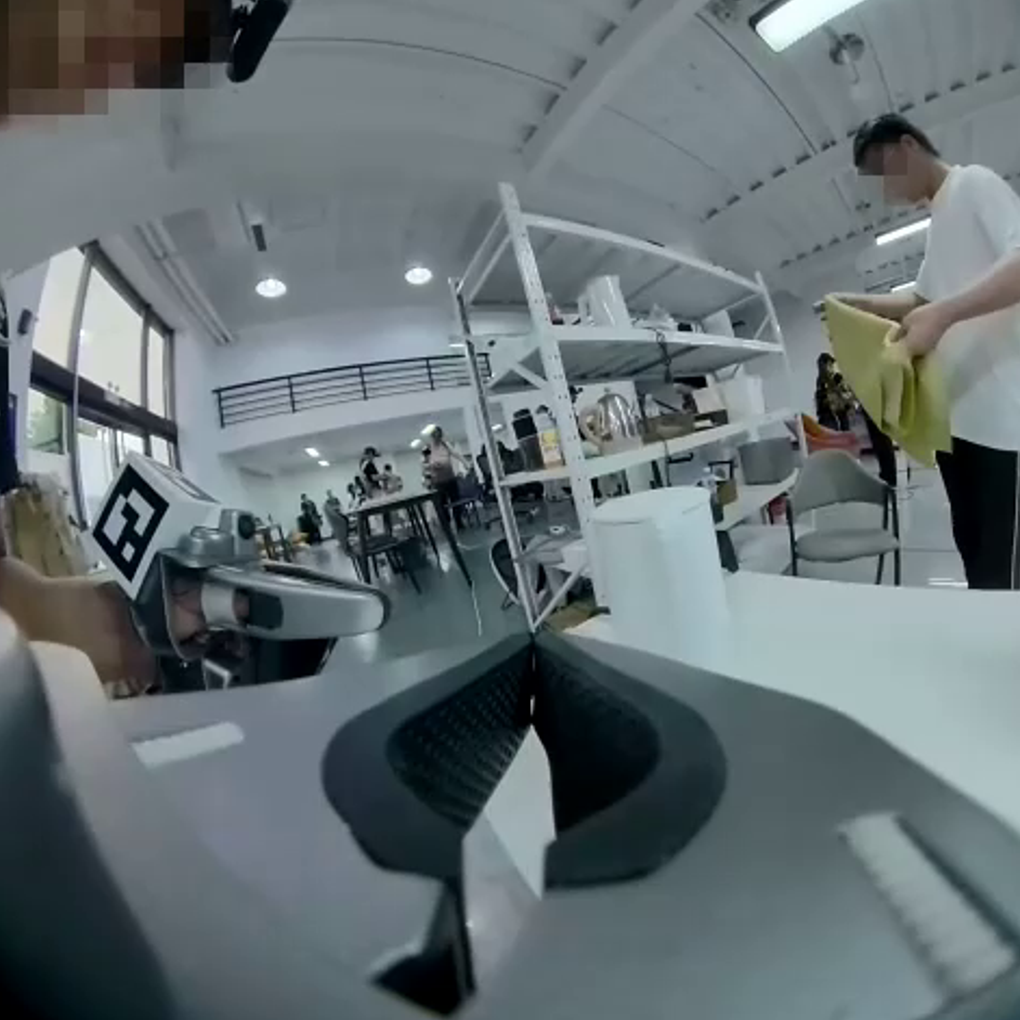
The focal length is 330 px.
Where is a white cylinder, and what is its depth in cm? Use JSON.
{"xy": [657, 540], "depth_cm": 28.9}
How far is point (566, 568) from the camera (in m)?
1.141
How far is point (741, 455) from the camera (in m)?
1.799
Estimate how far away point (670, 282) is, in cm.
157.0
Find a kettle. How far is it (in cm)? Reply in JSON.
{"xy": [613, 421], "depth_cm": 110.9}
